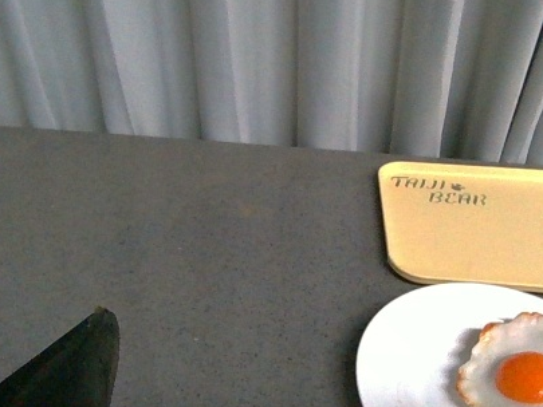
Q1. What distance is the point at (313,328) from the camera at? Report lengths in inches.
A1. 16.9

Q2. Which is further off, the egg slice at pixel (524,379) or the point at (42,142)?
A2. point at (42,142)

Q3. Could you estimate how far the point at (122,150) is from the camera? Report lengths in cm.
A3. 73.8

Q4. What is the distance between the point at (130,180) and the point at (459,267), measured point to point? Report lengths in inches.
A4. 15.5

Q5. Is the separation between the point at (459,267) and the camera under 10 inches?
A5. no

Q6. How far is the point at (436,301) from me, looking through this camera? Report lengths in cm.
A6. 42.3

